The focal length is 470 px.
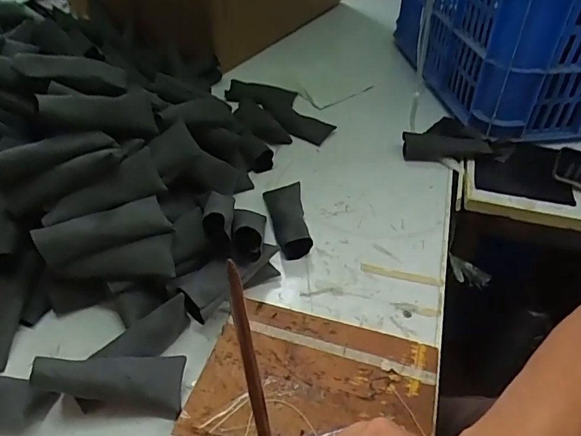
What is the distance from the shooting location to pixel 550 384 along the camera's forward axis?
26.1cm

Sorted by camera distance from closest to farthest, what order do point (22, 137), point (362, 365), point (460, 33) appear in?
point (362, 365), point (22, 137), point (460, 33)

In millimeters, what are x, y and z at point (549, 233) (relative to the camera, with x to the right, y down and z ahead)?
(302, 18, 545)

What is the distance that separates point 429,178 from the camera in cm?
56.9

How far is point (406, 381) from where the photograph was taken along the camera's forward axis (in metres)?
0.363

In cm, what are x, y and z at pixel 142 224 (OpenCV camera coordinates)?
(-13.0, 0.6, 40.7)

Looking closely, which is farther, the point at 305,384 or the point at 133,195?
the point at 133,195

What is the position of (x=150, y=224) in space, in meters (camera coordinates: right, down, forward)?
(-0.123, 0.006, 0.409)

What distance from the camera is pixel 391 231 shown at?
501 millimetres

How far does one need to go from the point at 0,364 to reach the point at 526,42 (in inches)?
24.02

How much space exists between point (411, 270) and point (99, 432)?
30.5cm

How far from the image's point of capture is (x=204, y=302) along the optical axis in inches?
15.56

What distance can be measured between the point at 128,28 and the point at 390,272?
62.5 cm

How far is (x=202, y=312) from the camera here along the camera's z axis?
39.1 cm

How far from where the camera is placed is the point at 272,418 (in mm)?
341

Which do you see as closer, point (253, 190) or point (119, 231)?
point (119, 231)

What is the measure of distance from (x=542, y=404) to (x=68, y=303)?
37.5 cm

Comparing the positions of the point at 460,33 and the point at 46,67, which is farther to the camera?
the point at 460,33

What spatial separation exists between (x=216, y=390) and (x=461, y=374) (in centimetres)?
62.9

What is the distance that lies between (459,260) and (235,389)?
366 millimetres

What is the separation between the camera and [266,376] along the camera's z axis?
1.205ft

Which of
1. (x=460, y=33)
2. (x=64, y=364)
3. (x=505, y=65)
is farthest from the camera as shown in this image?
(x=460, y=33)

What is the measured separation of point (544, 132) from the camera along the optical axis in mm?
603
